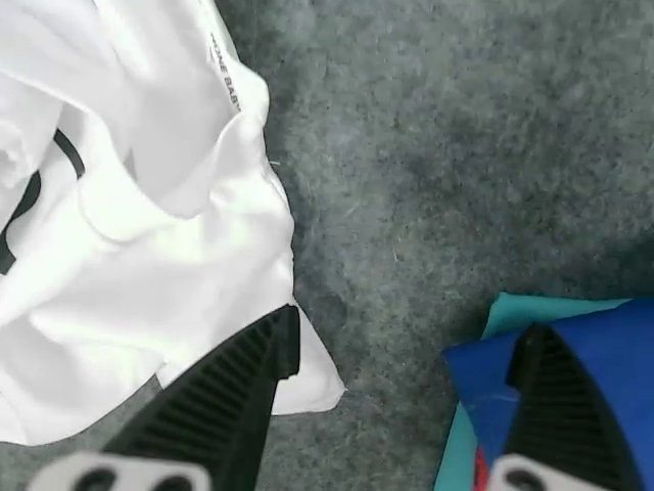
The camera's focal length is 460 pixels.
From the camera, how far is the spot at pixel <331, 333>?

around 207mm

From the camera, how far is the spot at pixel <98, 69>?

around 162mm

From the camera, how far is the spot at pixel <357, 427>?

around 221mm

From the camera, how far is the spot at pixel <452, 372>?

around 192mm

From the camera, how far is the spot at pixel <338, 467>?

around 225mm

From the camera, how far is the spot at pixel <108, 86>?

around 162mm

